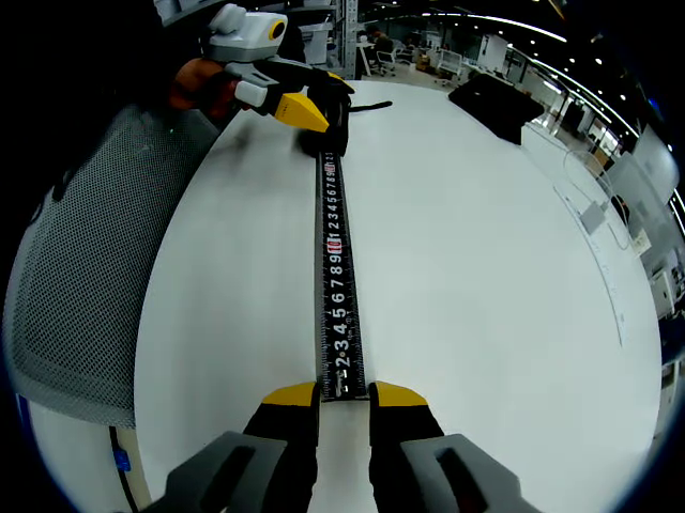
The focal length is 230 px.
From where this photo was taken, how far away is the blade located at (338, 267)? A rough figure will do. 6 in
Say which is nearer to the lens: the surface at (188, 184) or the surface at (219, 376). the surface at (219, 376)
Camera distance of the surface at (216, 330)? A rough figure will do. 6 in
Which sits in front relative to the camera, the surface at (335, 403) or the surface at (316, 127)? the surface at (335, 403)
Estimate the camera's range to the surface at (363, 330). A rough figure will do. 6 in
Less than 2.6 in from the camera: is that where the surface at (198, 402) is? no
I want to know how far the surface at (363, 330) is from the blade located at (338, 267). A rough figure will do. 2 in
